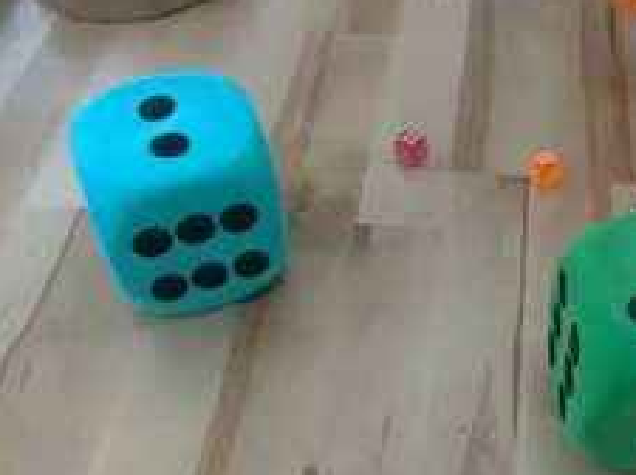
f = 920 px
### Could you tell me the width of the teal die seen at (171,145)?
7.5 centimeters

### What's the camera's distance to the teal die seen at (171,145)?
38.7 centimeters

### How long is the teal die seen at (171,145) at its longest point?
10.6 centimeters

